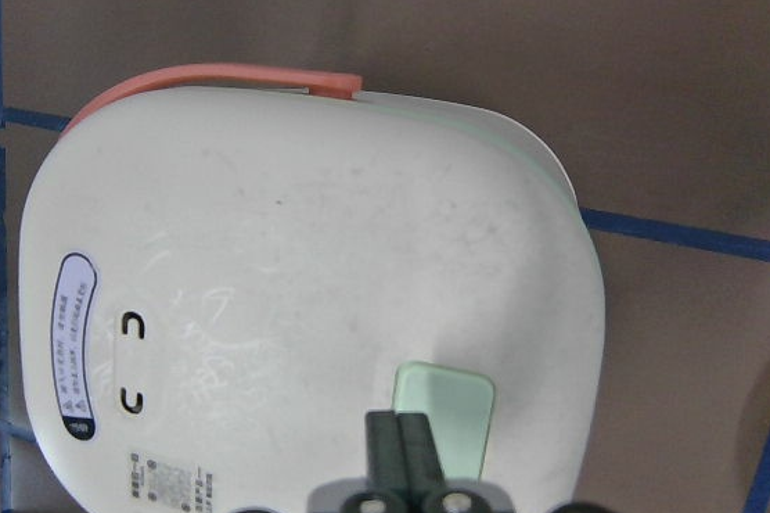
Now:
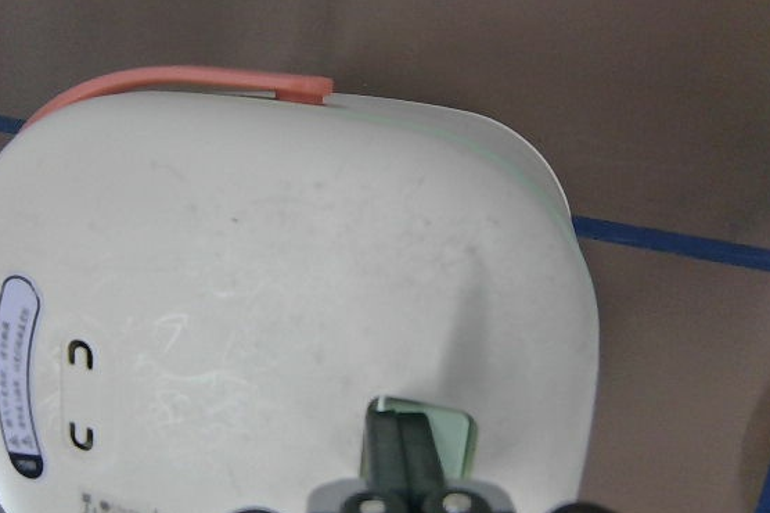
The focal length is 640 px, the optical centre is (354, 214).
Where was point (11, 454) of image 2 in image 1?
[65, 417]
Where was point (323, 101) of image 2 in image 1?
[353, 97]
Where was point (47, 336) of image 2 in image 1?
[103, 308]
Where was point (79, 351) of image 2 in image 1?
[132, 322]
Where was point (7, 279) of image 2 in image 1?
[67, 256]
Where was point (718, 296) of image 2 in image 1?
[716, 284]
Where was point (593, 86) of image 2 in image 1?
[599, 85]
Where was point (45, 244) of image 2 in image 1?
[102, 225]
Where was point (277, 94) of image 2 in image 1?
[311, 90]
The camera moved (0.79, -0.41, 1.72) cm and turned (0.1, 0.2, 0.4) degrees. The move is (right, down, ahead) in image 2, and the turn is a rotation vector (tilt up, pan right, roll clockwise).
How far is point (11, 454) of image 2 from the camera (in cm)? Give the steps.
In image 1: (65, 417)
Lens distortion: small
With the camera's turn undone = (65, 417) rotated by (-0.1, -0.2, -0.4) degrees = (64, 421)
Shift in x = 64 − 11 = 53 px
Pixels from centre = 64 − 354 = -290 px
Depth = (focal length × move right − pixels from centre × move ahead) / shift = (640 × 0.79 − (-290) × 1.72) / 53 = (505.6 − (-498.8)) / 53 = 1004.4 / 53 = 19.0 cm
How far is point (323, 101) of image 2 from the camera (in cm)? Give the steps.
In image 1: (353, 97)
Lens distortion: small
With the camera's turn undone = (353, 97) rotated by (-0.1, -0.2, -0.4) degrees = (350, 98)
Shift in x = 350 − 323 = 27 px
Pixels from centre = 350 − 354 = -4 px
Depth = (focal length × move right − pixels from centre × move ahead) / shift = (640 × 0.79 − (-4) × 1.72) / 27 = (505.6 − (-6.88)) / 27 = 512.48 / 27 = 19.0 cm
